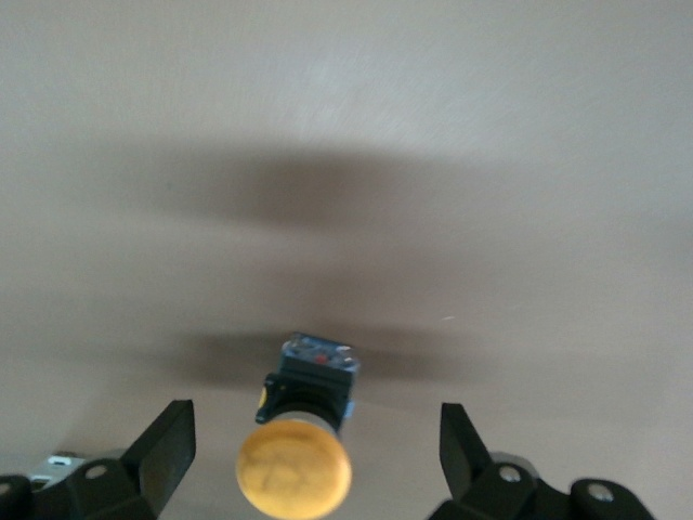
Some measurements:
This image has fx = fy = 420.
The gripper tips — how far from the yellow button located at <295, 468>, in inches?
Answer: About 1.1 in.
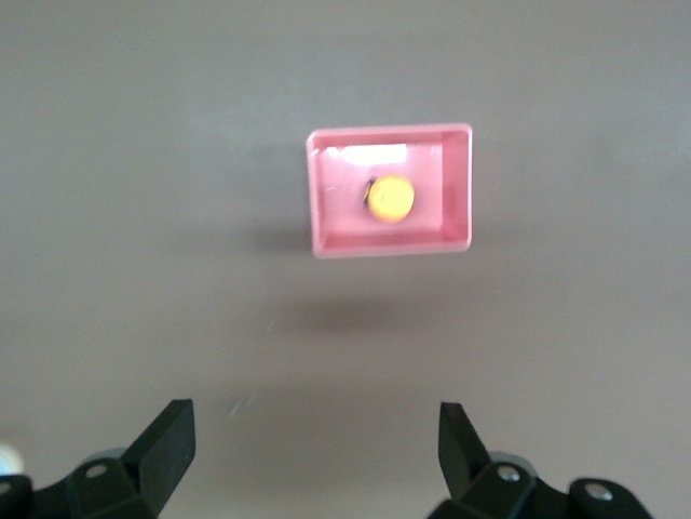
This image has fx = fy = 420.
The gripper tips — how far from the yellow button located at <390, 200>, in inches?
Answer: About 9.0 in.
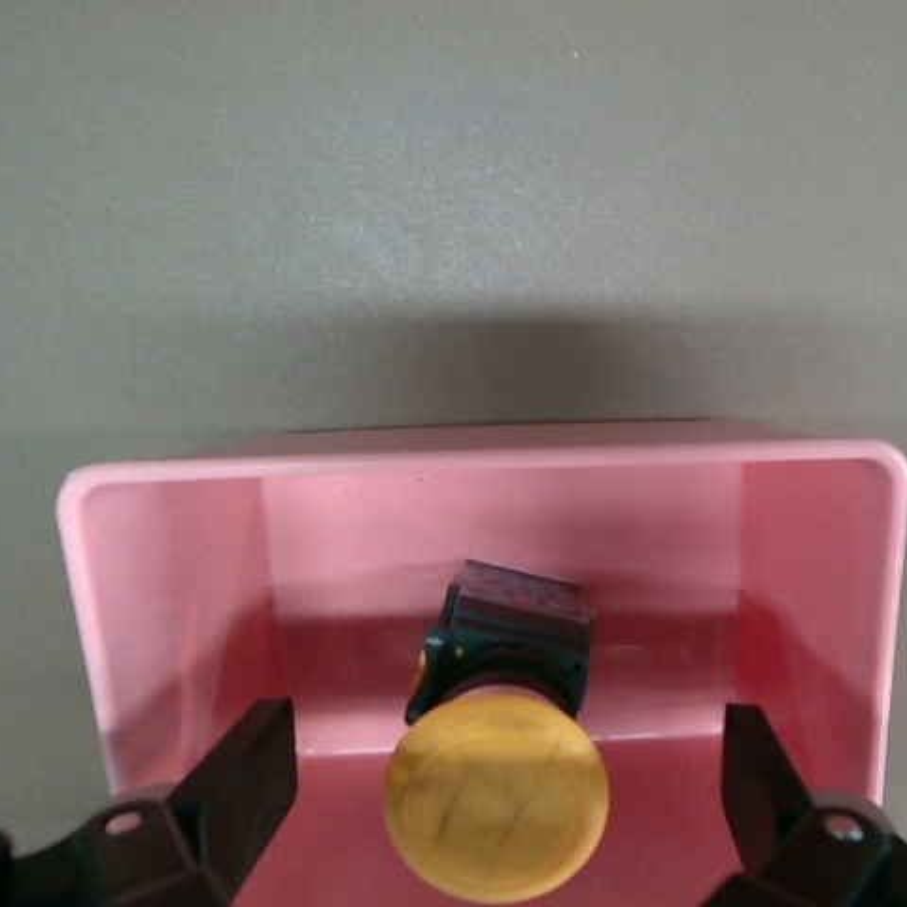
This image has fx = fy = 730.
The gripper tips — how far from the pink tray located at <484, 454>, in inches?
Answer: About 2.8 in.
